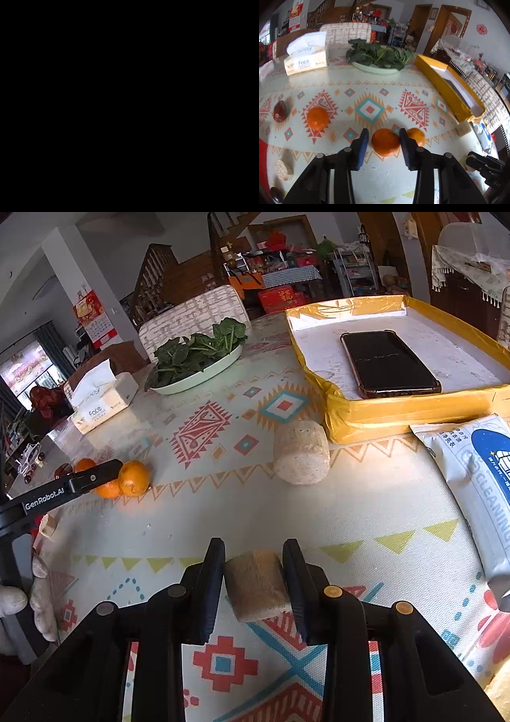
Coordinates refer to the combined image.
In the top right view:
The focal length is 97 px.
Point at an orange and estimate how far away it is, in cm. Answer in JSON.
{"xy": [385, 142], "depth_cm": 10.3}
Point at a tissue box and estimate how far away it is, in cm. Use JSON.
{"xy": [306, 63], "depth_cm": 17.8}
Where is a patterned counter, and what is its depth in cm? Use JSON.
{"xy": [369, 78], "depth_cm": 22.6}
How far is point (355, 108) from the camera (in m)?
0.160
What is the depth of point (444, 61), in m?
1.209
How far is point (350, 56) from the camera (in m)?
0.243
